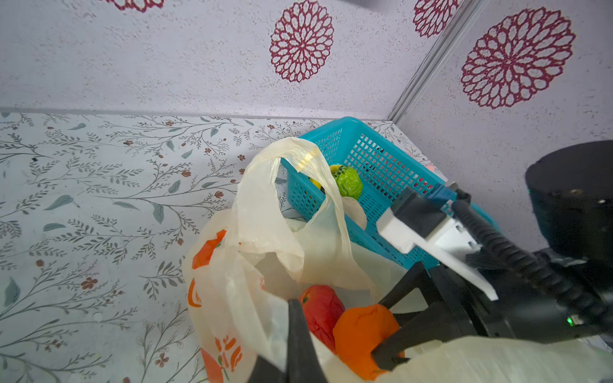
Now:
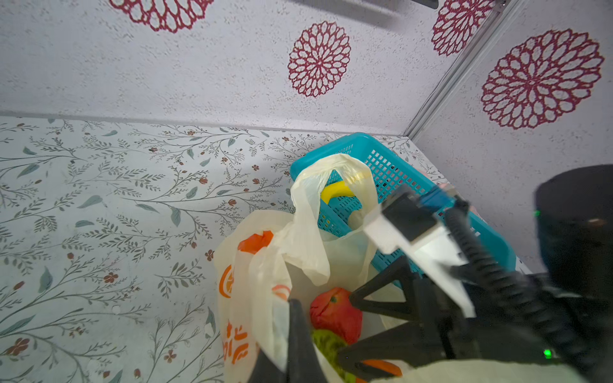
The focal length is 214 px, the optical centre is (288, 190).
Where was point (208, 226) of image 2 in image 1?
[195, 221]
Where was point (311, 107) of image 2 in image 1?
[295, 92]
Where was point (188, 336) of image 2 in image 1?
[181, 337]
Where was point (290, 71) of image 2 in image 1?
[272, 54]
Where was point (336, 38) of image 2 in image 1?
[319, 19]
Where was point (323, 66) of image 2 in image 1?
[306, 49]
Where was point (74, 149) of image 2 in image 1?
[35, 146]
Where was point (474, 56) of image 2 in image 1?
[453, 37]
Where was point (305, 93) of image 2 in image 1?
[288, 78]
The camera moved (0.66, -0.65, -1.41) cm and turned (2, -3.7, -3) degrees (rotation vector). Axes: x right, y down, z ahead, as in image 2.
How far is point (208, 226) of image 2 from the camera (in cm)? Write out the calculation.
Match in image 1: (195, 221)
Lens distortion: small
Without the rotation = (195, 221) rotated by (-2, 3.7, 3) degrees = (209, 223)
Shift in y = 223 - 226 = -3 px, too small to triangulate
Depth ≈ 36.7 cm
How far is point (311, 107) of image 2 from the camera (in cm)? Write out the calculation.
Match in image 1: (295, 92)
Lens distortion: small, but non-square pixels can throw off triangulation
Depth ≈ 63.8 cm
